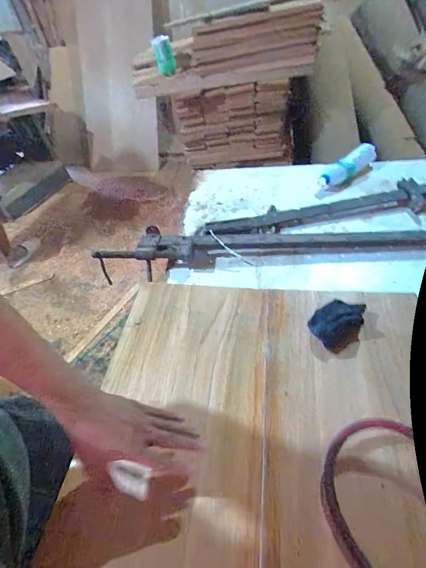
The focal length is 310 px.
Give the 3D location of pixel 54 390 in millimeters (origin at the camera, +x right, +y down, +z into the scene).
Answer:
(-199, 134, 395)

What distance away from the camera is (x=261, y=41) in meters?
1.52

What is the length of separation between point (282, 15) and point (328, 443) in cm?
198.8

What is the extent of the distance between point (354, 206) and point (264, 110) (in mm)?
1186

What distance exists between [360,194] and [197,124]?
1.36 metres

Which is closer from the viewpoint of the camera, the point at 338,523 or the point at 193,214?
the point at 338,523

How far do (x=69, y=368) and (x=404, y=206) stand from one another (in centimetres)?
87.7

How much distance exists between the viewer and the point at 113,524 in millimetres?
421

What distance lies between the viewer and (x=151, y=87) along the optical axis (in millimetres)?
1842

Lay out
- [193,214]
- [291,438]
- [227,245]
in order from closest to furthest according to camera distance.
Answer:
[291,438] → [227,245] → [193,214]

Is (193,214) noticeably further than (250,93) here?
No

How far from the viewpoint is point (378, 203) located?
2.780ft

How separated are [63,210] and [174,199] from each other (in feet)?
2.91

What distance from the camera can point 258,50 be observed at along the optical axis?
156.6 centimetres

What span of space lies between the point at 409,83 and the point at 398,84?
6.5cm

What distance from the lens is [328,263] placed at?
2.429 feet

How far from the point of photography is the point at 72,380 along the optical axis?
16.03 inches

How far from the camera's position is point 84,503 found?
0.44m

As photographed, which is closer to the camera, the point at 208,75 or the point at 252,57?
the point at 252,57

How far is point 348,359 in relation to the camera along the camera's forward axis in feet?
1.77

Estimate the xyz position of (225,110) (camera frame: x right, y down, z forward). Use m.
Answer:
(0.072, -0.979, 1.774)

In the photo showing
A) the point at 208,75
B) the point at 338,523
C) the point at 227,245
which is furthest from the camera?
the point at 208,75

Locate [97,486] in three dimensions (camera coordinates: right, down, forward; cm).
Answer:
(-16.6, 29.0, 45.0)
